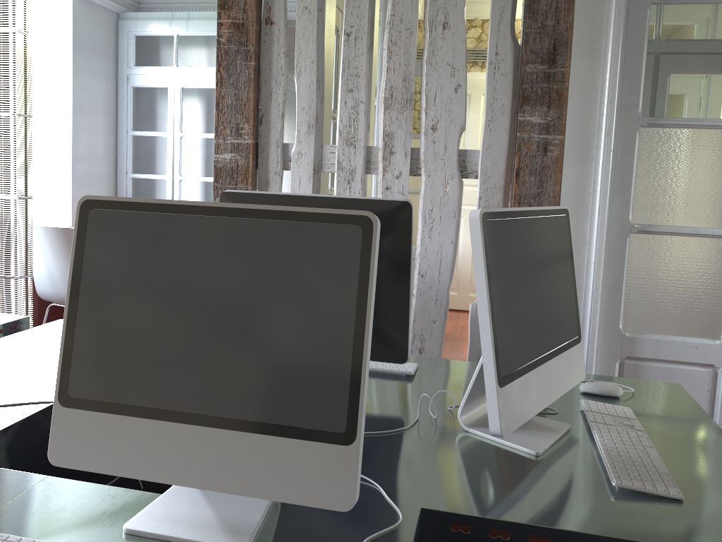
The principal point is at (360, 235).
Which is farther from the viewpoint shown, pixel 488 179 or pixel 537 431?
pixel 488 179

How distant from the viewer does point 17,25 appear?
2961 mm

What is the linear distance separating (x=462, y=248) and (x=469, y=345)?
348 centimetres

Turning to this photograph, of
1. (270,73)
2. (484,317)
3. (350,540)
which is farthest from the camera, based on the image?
(270,73)

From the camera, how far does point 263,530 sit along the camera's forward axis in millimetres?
935

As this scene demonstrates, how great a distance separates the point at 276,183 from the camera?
272 cm

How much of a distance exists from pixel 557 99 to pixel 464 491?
68.8 inches

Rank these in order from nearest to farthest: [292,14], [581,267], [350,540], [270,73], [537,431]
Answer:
1. [350,540]
2. [537,431]
3. [581,267]
4. [270,73]
5. [292,14]

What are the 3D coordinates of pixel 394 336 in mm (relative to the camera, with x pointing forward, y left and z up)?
(1541, -83, -249)

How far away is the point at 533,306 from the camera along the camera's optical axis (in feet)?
4.22

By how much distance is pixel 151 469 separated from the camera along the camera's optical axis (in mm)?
919

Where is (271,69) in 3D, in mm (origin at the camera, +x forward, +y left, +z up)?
(2683, 383, 715)

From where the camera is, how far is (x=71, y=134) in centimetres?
571

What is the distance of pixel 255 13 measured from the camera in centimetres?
264

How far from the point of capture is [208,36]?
6458 mm

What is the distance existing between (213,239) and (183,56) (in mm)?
6128

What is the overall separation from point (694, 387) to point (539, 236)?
5.11 ft

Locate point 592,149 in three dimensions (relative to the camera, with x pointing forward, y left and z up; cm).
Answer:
(240, -89, 33)

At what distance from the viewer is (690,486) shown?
1.13 meters

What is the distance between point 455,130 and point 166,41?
496 cm

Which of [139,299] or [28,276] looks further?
[28,276]

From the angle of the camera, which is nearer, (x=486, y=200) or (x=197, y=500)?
(x=197, y=500)

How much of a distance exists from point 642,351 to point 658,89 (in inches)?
40.0
